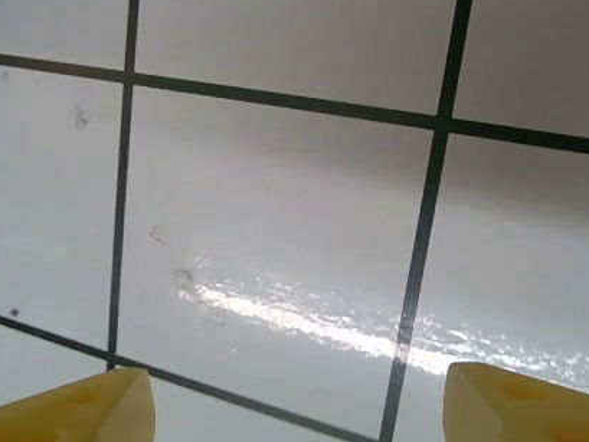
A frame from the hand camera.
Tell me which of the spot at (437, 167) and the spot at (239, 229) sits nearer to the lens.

The spot at (437, 167).

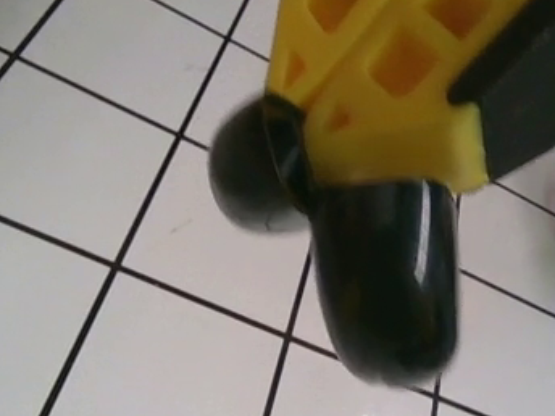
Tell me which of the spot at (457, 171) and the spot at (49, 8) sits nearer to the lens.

The spot at (457, 171).

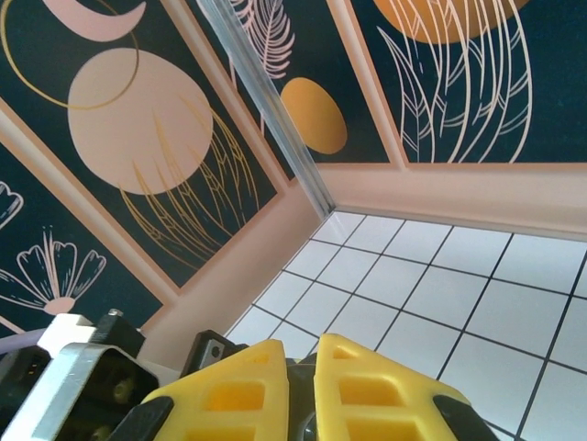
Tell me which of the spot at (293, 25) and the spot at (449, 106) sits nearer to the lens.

The spot at (449, 106).

